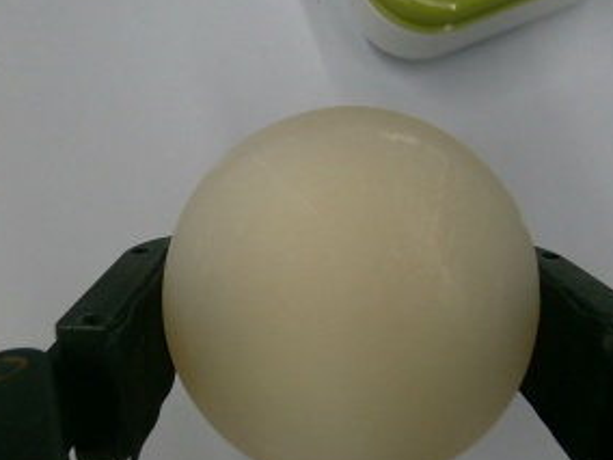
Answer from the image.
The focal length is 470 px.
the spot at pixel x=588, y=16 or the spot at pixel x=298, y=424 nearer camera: the spot at pixel x=298, y=424
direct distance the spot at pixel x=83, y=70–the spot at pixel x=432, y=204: 16 cm
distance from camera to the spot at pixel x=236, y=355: 7 cm
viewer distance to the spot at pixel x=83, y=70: 17 cm
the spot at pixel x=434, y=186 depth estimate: 7 cm
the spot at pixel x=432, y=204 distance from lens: 7 cm
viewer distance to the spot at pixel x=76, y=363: 6 cm
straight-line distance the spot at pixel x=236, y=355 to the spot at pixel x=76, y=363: 2 cm
